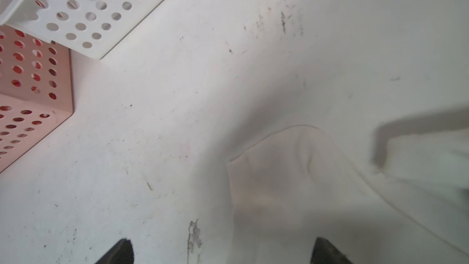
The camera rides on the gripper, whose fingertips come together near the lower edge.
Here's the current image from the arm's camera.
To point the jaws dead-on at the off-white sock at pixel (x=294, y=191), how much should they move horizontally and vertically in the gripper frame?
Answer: In the plane perpendicular to the gripper's axis, the tool must move to align with the off-white sock at pixel (x=294, y=191) by 4.2cm to the right and 0.2cm up.
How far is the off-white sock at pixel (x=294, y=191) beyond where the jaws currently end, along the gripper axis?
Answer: Moving straight along its axis, the tool tip reaches the level of the off-white sock at pixel (x=294, y=191) after 3.3cm.
